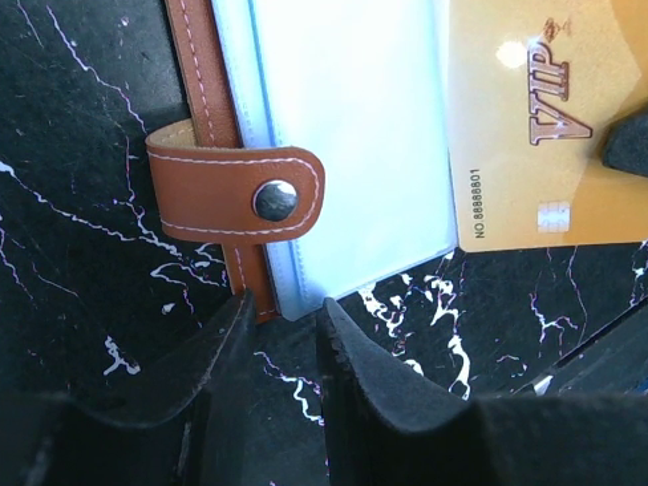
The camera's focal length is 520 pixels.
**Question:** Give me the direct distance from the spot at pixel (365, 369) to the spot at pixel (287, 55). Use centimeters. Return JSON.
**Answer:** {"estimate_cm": 6.9}

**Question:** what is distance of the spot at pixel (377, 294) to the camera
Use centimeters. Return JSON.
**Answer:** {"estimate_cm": 17.5}

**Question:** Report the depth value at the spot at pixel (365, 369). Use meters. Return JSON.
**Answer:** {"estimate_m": 0.092}

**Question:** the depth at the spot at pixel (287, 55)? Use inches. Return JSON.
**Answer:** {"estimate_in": 4.5}

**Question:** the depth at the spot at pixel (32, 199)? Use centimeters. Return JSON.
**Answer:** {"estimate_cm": 11.2}

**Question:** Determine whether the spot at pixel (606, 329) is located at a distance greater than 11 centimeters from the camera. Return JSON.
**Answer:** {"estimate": true}

